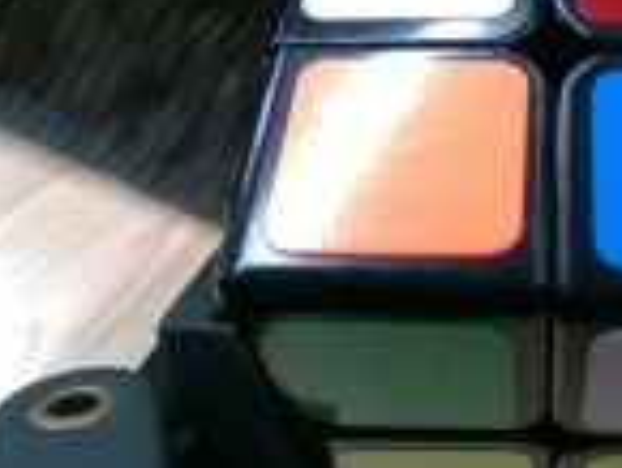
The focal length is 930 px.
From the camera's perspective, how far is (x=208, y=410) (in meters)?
0.079

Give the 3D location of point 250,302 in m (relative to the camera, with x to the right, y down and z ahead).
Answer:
(-0.004, 0.005, 0.066)

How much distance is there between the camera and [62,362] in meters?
0.257

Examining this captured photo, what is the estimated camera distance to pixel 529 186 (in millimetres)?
64

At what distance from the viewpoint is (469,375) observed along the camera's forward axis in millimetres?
69

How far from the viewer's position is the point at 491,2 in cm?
7.2

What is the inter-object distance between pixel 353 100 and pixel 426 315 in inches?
0.68

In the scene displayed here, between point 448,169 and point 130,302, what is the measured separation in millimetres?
215

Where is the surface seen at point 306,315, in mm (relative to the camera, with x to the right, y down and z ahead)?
(0, 6, 65)

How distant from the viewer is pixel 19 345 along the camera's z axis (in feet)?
0.877

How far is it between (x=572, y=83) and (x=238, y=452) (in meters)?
0.041

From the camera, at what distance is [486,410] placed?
0.074 metres

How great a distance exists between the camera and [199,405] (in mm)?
80

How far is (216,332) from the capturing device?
0.253ft

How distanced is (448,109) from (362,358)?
1.9 cm

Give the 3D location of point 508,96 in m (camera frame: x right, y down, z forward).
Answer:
(0.015, -0.010, 0.068)
